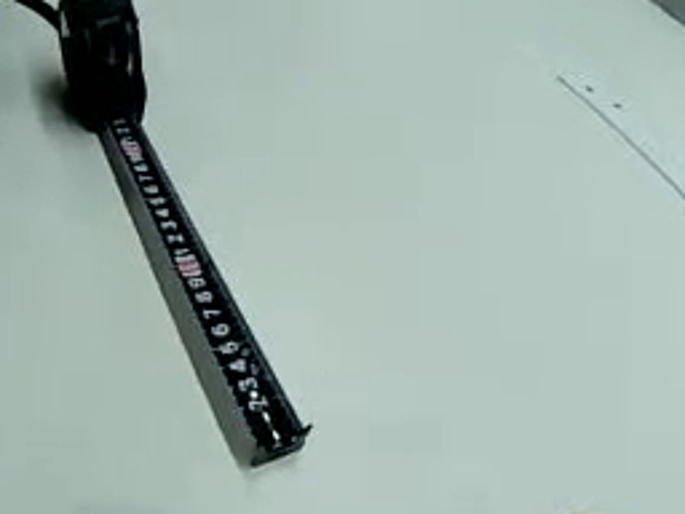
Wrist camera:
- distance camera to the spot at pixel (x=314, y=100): 0.405 metres
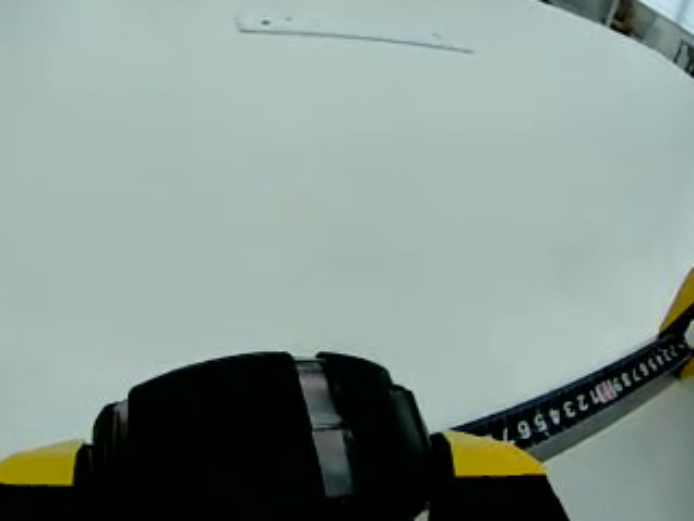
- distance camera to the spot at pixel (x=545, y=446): 0.170 metres
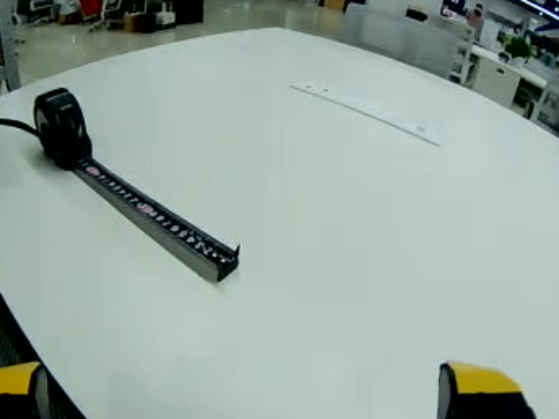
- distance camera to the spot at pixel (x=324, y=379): 0.211 metres
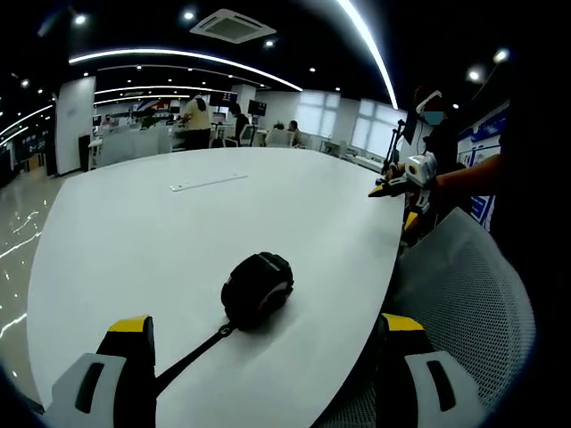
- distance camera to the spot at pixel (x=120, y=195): 0.428 metres
